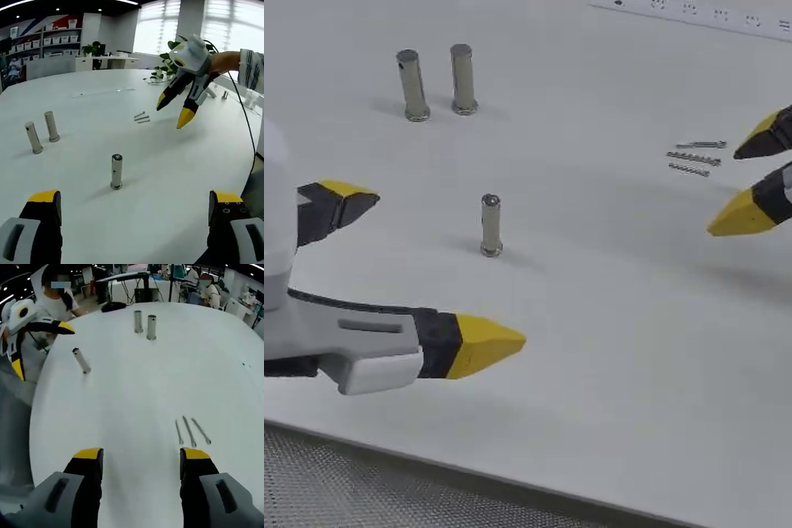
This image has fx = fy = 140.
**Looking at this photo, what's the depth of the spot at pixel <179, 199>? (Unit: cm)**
~18.4 centimetres

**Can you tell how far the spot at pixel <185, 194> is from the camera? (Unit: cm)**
~19.2 centimetres

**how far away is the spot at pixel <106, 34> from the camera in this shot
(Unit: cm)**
~413.3 centimetres

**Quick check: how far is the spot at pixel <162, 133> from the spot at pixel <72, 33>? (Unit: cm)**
~502.4 centimetres

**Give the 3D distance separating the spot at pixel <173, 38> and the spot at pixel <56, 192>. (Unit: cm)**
~340.0 centimetres

